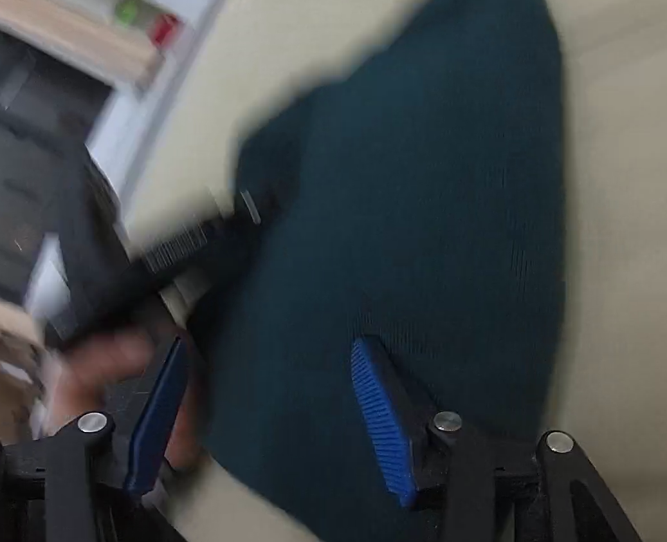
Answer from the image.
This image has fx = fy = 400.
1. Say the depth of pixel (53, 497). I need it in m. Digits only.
0.047
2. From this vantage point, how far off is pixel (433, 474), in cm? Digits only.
7.1
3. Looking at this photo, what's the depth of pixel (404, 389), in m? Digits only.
0.095
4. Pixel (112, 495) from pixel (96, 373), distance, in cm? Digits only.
14.9
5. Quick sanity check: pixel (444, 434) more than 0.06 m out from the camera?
Yes
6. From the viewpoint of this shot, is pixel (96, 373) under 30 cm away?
Yes
